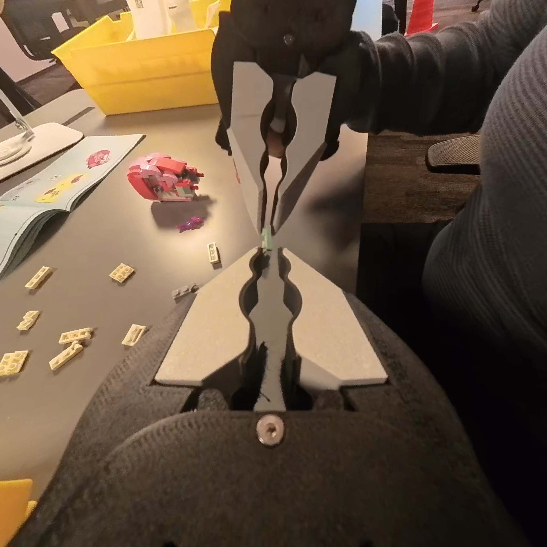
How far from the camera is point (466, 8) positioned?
285.9cm

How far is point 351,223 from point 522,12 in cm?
22.4

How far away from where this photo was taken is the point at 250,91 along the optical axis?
0.452 ft

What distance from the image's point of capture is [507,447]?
0.169m

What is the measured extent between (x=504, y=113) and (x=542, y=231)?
83mm

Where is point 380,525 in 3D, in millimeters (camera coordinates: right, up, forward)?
(18, -42, 38)

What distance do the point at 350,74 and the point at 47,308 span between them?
0.984 feet

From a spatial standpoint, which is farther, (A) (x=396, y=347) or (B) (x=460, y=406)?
(B) (x=460, y=406)

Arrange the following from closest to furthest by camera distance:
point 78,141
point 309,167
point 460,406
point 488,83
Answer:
point 309,167 < point 460,406 < point 488,83 < point 78,141

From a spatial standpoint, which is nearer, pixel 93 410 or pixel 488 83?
pixel 93 410

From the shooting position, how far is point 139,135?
1.280 feet

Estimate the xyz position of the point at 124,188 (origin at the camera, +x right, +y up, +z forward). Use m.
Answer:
(-0.199, 0.114, 0.306)

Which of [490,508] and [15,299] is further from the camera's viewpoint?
[15,299]

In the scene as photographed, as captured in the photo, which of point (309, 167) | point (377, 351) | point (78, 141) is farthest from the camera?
point (78, 141)

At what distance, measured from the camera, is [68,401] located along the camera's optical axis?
0.158 metres

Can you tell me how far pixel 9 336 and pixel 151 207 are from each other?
173 mm

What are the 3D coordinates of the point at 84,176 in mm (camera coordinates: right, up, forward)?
(-273, 140, 331)

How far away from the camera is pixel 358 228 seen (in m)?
0.220

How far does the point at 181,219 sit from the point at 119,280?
90 millimetres

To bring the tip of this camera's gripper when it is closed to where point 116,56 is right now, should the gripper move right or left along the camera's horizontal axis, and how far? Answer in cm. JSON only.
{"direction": "left", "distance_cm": 25.8}

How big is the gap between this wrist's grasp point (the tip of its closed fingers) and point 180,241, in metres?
0.130

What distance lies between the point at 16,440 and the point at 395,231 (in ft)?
1.392

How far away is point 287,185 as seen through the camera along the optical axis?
0.135 meters

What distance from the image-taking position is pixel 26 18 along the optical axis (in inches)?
66.13

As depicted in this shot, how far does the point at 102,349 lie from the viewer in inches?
7.01

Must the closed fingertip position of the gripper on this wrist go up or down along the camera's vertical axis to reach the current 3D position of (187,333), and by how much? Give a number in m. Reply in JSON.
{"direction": "down", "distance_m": 0.035}

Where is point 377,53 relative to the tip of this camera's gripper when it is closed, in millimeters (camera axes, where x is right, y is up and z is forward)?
(95, 186, 58)
